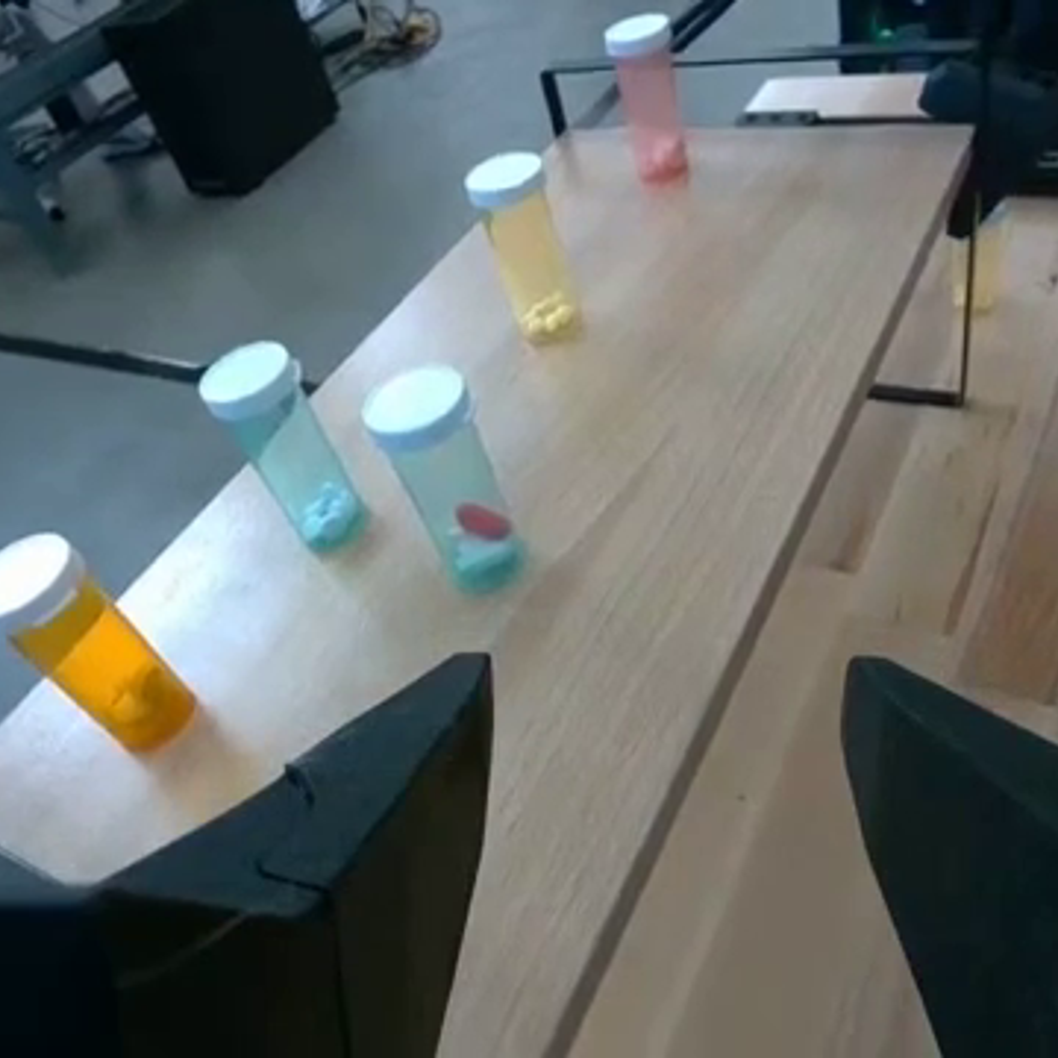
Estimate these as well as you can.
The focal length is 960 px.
<question>Was the camera aimed too far left to have the yellow bottle at (x=36, y=601) centred?</question>
<answer>No.</answer>
<question>To nest the pink bottle at (x=642, y=86) onto the yellow bottle at (x=36, y=601), which horizontal direction must the pink bottle at (x=642, y=86) move as the camera sees it: right or left?</question>
<answer>Left.</answer>
<question>Which of the pink bottle at (x=642, y=86) or the yellow bottle at (x=36, y=601) would a ball rolled straight from the camera at constant speed hit first, if aimed at each in turn?</question>
<answer>The yellow bottle.</answer>
<question>From the camera's perspective, is 'to the right of the pink bottle at (x=642, y=86)' a wrong description of where the white cap at (x=412, y=412) is?</question>
<answer>Yes.</answer>
<question>If a horizontal line sweeps up the photo from its bottom edge, which would it touch first, the yellow bottle at (x=36, y=601) or the pink bottle at (x=642, y=86)?</question>
<answer>The yellow bottle.</answer>
